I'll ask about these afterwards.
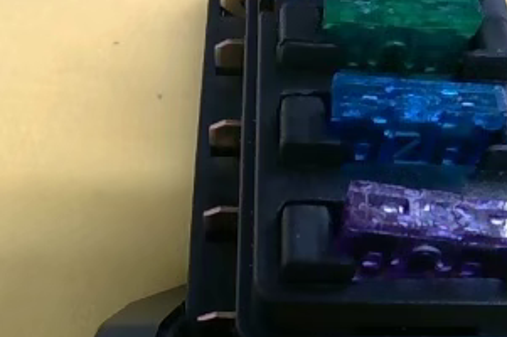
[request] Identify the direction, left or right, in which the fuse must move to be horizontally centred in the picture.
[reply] left
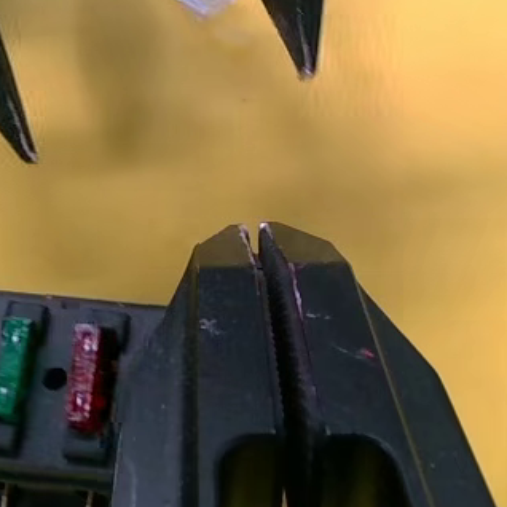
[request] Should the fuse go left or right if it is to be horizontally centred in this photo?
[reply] right
